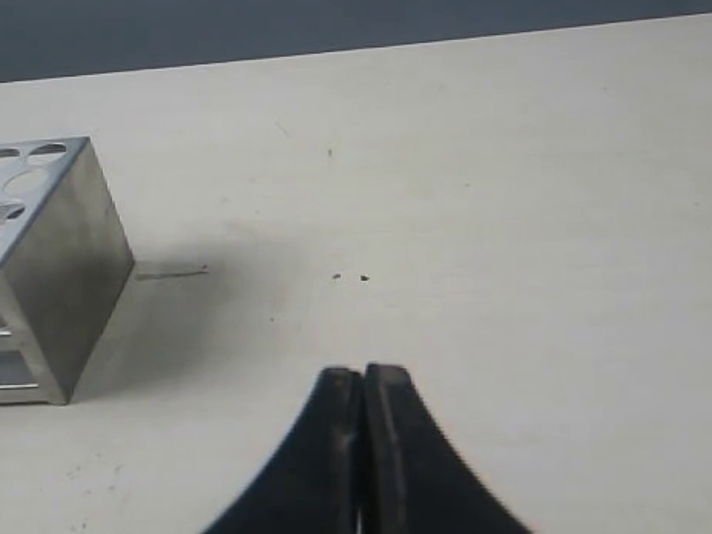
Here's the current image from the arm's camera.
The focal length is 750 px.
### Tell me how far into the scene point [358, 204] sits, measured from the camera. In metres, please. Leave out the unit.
0.480

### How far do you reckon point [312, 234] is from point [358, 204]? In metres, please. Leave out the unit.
0.038

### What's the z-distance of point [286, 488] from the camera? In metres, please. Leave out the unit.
0.083

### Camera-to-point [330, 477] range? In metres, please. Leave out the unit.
0.085

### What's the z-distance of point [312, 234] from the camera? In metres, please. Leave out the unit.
0.463

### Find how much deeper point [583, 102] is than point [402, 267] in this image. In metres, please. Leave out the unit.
0.120

